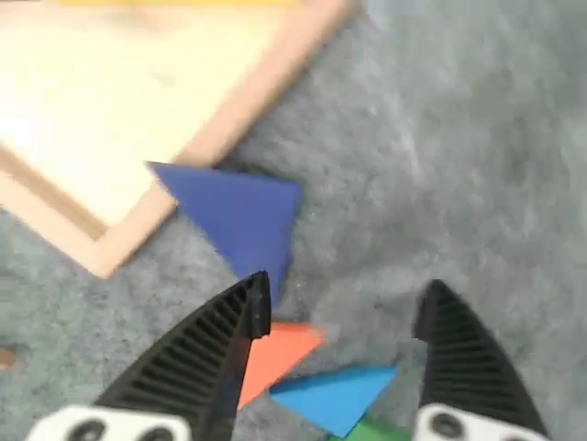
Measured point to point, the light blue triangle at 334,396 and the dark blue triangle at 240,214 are 8 cm apart.
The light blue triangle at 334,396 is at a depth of 17 cm.
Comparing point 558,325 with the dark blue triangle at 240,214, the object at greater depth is point 558,325.
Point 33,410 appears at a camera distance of 16 cm.
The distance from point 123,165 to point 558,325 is 18 cm.
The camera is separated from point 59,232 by 14 cm.
